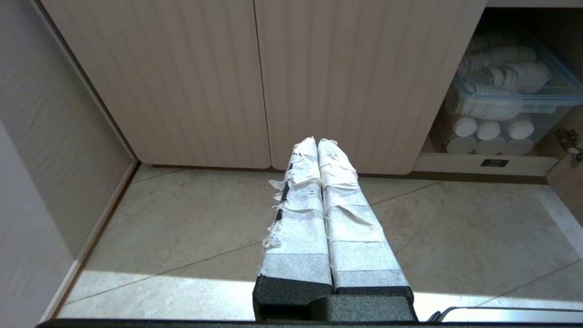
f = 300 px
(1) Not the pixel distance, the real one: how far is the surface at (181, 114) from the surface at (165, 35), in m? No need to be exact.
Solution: 0.21 m
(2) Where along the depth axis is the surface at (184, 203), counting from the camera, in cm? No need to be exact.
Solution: 90 cm
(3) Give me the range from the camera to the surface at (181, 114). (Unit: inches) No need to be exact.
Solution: 30 in
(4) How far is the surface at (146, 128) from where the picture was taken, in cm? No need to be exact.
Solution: 83 cm
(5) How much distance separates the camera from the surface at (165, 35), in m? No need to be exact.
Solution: 0.61 m
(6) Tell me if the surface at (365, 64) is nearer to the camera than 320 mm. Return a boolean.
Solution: false
